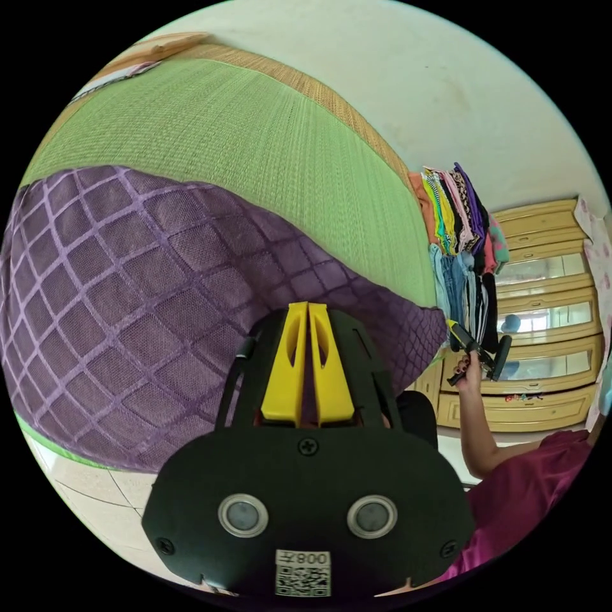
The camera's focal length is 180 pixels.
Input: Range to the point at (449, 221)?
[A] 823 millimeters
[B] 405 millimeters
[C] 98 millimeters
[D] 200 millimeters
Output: A
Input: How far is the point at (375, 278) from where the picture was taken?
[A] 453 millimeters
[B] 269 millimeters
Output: A
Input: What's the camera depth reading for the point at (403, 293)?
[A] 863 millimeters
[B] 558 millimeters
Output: B
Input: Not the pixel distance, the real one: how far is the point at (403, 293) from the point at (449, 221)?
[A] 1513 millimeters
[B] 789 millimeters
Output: B
